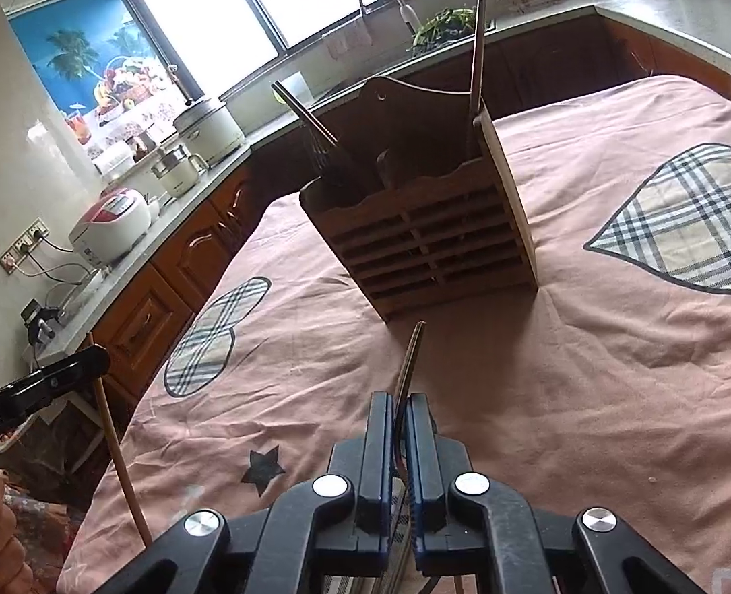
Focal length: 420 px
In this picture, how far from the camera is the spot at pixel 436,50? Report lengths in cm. It's roughly 123.9 centimetres from the lens.
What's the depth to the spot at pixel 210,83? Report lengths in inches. I'd say 89.3 inches.
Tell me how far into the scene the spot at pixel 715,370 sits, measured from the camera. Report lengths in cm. That's 17.2 centimetres.
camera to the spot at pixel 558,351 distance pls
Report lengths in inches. About 9.9 inches from the camera.
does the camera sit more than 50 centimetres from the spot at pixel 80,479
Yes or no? yes
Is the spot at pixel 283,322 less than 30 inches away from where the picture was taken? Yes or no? yes
